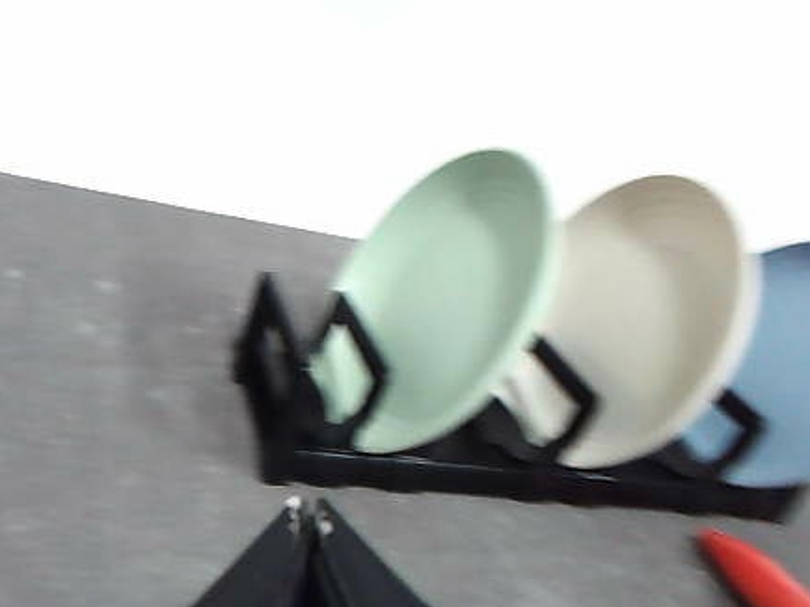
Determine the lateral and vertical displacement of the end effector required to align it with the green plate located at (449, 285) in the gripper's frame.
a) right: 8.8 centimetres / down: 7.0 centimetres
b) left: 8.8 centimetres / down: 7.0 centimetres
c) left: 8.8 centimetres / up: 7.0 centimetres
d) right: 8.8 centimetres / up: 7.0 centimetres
a)
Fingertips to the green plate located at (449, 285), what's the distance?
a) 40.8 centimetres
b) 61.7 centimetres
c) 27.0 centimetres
a)
